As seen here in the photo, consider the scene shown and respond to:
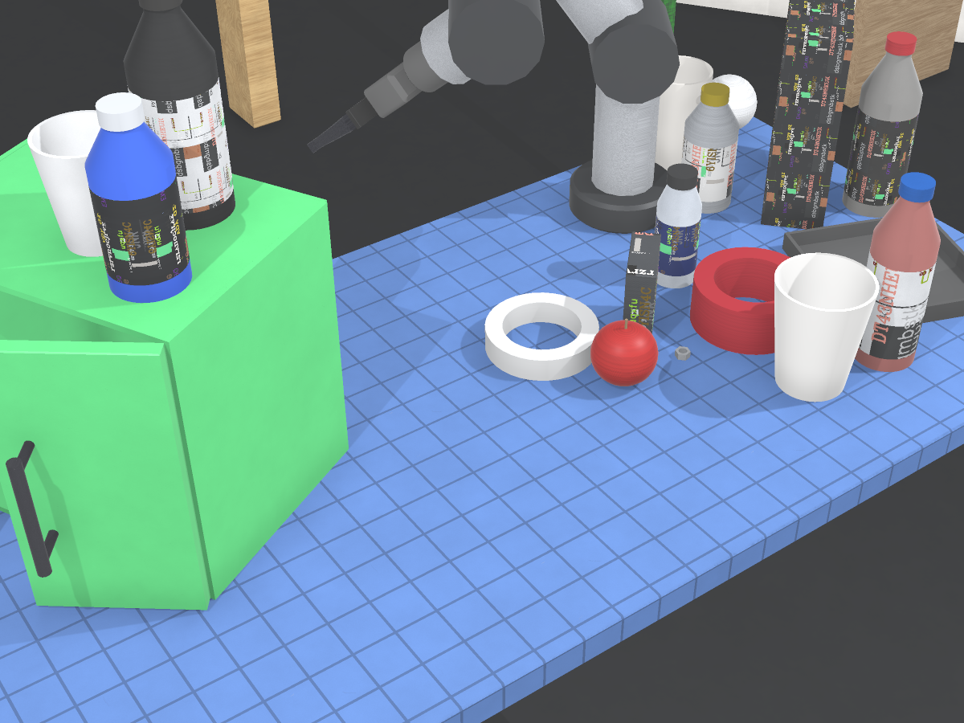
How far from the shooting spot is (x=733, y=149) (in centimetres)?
152.9

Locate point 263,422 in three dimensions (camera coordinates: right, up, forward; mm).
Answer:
(-171, -48, 1112)

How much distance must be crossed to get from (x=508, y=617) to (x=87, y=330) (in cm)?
50.0

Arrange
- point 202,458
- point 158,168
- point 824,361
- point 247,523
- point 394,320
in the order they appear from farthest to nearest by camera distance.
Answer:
point 394,320 → point 824,361 → point 247,523 → point 202,458 → point 158,168

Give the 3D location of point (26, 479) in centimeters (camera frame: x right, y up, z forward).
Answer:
(-33.0, -8.5, 103.2)

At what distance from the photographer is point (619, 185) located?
1522 millimetres

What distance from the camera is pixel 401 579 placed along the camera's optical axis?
1.139m

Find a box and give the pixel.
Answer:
[807, 112]

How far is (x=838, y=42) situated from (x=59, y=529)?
2.849 feet

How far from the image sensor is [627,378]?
130.1 cm

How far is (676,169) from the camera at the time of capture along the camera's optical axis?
1398 mm

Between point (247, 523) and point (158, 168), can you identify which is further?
point (247, 523)

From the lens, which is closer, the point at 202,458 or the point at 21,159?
the point at 202,458

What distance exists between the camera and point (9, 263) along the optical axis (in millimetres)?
1044

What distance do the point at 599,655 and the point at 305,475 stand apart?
1168mm

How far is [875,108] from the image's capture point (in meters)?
1.483

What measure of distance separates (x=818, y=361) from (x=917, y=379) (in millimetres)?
124

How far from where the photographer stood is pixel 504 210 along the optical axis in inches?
61.95
